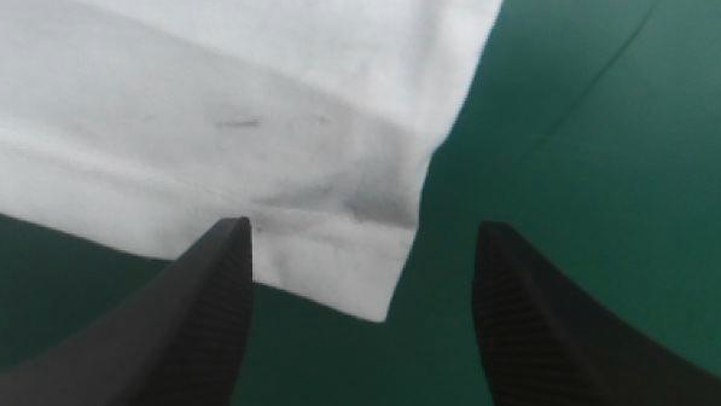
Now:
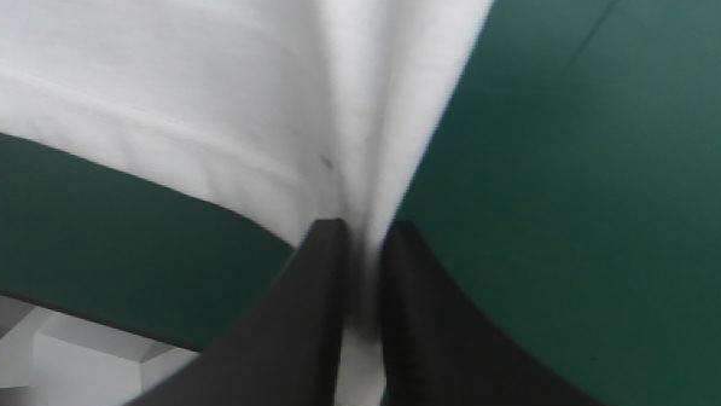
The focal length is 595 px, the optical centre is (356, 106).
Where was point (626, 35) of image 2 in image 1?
[624, 90]
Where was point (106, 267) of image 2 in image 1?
[5, 321]
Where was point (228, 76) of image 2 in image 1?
[155, 111]
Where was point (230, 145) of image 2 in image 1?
[156, 189]
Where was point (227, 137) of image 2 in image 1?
[153, 180]
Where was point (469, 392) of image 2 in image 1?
on the gripper
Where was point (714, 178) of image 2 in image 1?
[701, 244]
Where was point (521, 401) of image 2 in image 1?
on the gripper
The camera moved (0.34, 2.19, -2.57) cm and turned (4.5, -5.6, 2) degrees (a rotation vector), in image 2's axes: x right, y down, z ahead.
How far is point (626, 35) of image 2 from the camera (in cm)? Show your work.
Match in image 1: (624, 90)
Lens distortion: small
Without the rotation = (624, 90) rotated by (-4.5, 5.6, -2) degrees = (698, 126)
Parallax in y = 126 - 35 = 91 px
Pixels from centre = 126 - 106 = 20 px
Depth = (focal length * move down - pixels from centre * move ahead) / parallax = (595 * 2.19 - 20 * (-2.57)) / 91 = (1303.05 - (-51.4)) / 91 = 1354.45 / 91 = 14.9 cm
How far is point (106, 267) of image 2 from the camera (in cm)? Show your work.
Match in image 1: (5, 321)
Lens distortion: small
Without the rotation = (5, 321) rotated by (-4.5, 5.6, -2) degrees = (78, 374)
Parallax in y = 374 - 267 = 107 px
Pixels from centre = 374 - 106 = 268 px
Depth = (focal length * move down - pixels from centre * move ahead) / parallax = (595 * 2.19 - 268 * (-2.57)) / 107 = (1303.05 - (-688.76)) / 107 = 1991.81 / 107 = 18.6 cm
